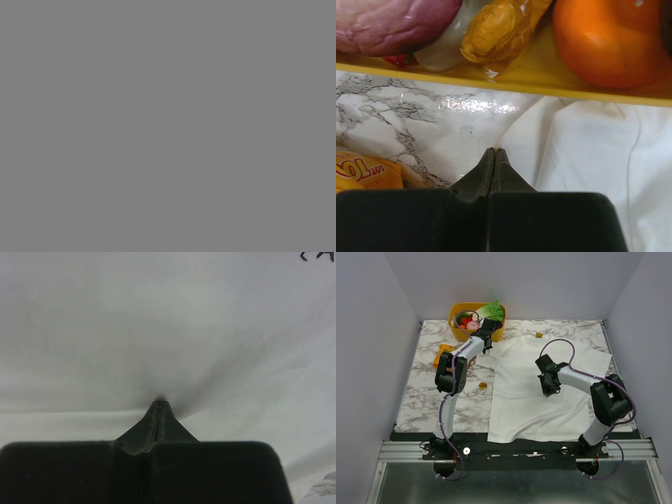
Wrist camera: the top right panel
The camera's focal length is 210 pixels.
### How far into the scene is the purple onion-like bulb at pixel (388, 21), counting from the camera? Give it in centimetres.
7.2

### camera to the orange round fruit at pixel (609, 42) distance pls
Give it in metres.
0.101

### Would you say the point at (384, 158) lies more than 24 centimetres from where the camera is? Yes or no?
No.

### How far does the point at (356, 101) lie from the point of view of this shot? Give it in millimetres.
187

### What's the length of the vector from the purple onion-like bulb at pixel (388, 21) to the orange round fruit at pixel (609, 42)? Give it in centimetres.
9.7

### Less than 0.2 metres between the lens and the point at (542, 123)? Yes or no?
Yes.

